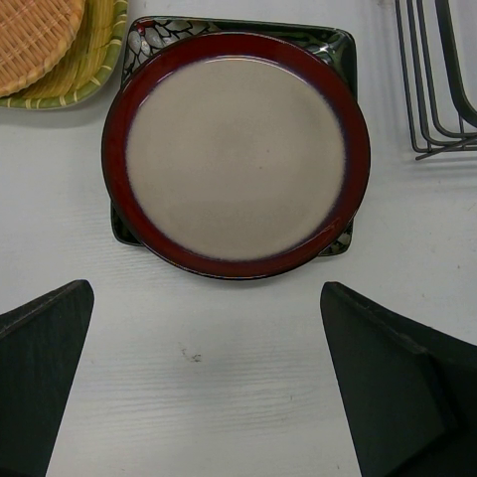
Suppose the image is cut in two down the middle and only the right piece is saved. Is the part of the dark square plate at (x=334, y=46) in the saved piece?
yes
Which vertical edge of the frame is the closest one to the dark square plate at (x=334, y=46), right or left?
right
